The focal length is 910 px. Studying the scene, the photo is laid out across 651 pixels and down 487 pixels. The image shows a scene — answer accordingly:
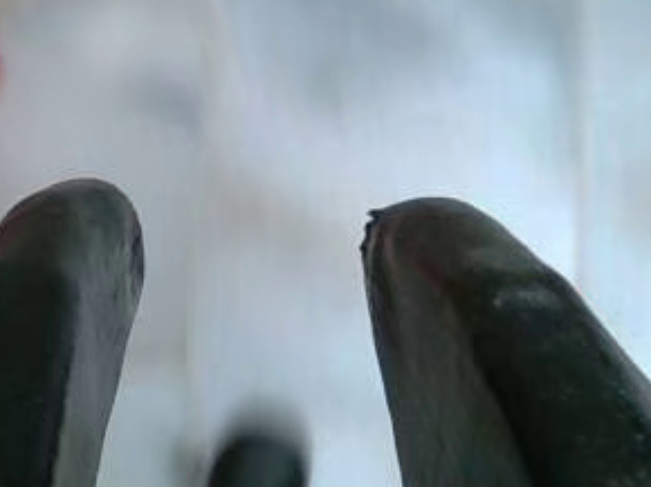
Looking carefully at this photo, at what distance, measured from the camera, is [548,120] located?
67.2 cm

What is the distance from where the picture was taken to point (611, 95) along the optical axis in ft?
2.206

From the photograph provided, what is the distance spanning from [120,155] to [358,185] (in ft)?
0.598

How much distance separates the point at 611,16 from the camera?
676 mm

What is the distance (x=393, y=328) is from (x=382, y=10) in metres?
0.614

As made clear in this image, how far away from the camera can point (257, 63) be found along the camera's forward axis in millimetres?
685

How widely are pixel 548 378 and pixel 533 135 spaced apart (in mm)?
625

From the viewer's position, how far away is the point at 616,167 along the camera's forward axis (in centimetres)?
66.9

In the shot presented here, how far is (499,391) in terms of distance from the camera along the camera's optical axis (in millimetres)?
68

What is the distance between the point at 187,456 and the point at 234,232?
0.545 ft

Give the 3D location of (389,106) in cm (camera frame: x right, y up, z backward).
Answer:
(4.5, 10.1, -67.7)

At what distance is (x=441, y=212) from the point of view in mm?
97

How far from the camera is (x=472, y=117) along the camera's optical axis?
675mm

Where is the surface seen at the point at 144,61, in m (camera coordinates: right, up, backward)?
(-0.141, 0.142, -0.695)

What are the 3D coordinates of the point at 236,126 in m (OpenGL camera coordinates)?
(-0.067, 0.088, -0.683)

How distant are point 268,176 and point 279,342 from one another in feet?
0.399

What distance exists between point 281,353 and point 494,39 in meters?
0.274

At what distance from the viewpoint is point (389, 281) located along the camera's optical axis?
0.324ft
